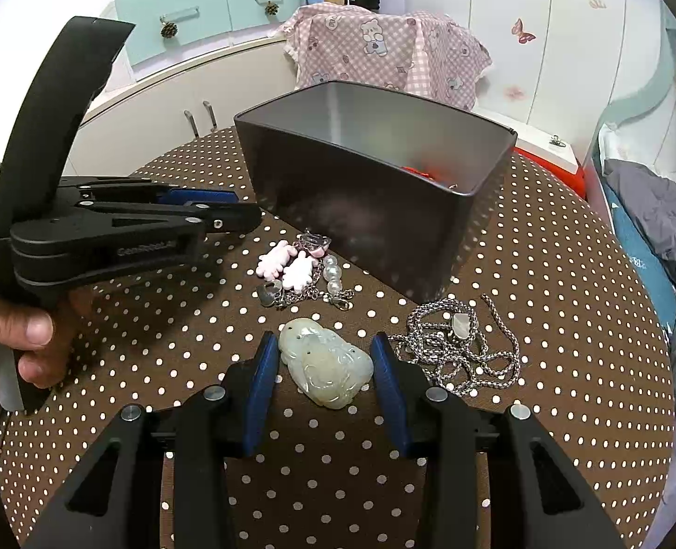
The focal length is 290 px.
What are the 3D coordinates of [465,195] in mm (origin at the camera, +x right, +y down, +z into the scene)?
(44, -27, 89)

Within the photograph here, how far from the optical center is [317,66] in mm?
833

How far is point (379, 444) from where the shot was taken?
100mm

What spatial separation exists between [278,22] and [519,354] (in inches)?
47.46

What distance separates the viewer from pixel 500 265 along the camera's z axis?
0.153 m

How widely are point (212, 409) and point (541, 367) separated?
0.144 metres

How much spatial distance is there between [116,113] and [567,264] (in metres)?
0.838

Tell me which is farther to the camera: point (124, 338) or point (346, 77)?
point (346, 77)

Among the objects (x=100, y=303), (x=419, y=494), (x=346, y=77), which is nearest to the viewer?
(x=419, y=494)

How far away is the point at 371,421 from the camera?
10.6cm

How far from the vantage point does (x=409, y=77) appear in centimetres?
67.7

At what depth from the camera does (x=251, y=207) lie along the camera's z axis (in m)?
0.171

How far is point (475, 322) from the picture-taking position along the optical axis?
12.4 centimetres

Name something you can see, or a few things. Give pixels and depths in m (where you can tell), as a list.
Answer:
- silver chain necklace (460, 347)
- pale jade pendant (327, 368): 0.110 m
- grey metal box (371, 207): 0.120 m

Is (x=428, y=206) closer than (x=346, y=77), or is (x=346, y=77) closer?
(x=428, y=206)

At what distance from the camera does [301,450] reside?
99 millimetres

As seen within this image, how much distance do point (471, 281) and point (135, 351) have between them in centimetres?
18.9

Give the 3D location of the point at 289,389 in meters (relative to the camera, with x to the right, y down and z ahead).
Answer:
(-0.021, 0.049, 0.116)
